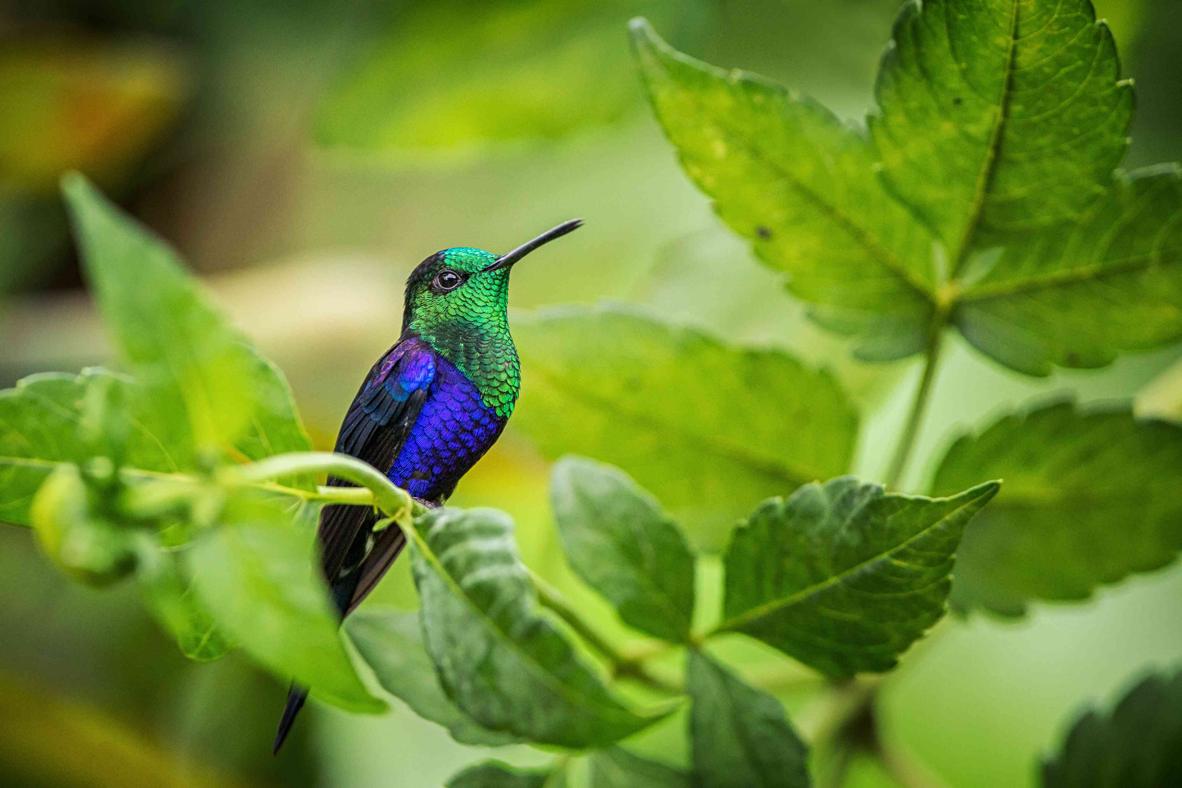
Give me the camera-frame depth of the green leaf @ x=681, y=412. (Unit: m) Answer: Approximately 0.262 meters.
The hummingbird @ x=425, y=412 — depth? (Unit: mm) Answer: It's roughly 206 millimeters from the lens.
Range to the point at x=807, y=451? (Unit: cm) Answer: The depth is 26.3 centimeters.
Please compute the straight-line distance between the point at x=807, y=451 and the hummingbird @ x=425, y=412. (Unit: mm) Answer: It's about 90 millimeters.
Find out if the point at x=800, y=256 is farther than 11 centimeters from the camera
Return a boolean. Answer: true
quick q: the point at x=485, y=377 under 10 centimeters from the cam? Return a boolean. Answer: false
